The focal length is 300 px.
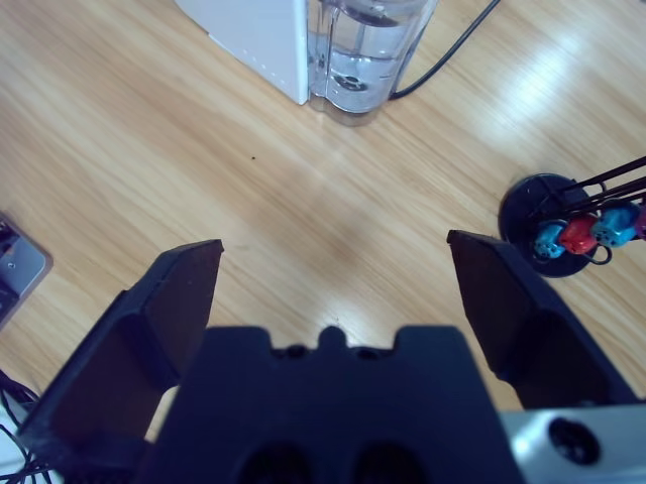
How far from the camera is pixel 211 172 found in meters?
0.299

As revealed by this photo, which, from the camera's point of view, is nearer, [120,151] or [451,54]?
[120,151]

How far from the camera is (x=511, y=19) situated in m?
0.343

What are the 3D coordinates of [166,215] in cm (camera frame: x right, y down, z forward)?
(-16.0, -4.0, 29.1)

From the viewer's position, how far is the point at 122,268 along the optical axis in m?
0.282

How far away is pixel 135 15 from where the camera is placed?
12.22 inches

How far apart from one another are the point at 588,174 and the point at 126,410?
0.443 metres

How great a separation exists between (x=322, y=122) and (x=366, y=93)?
0.204ft

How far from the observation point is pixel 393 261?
30.3 cm

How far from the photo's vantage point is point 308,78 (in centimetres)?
27.5

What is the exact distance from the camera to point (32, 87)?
0.963 feet

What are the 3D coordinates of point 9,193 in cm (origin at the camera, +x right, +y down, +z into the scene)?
(-31.4, -6.2, 28.1)

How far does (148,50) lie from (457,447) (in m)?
0.414

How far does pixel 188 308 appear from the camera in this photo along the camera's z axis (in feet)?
0.304

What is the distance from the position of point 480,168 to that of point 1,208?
1.592 feet

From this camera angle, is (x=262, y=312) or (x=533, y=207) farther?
(x=533, y=207)

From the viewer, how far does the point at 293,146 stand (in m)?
0.308

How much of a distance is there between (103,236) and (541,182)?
44.2cm

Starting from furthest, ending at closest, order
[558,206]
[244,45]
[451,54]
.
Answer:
[451,54]
[558,206]
[244,45]

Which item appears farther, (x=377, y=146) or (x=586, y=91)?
(x=586, y=91)

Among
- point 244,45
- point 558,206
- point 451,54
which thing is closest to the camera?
point 244,45

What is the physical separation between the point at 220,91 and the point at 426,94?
8.60 inches

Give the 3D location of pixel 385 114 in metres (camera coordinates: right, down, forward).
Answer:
(0.057, -0.152, 0.319)
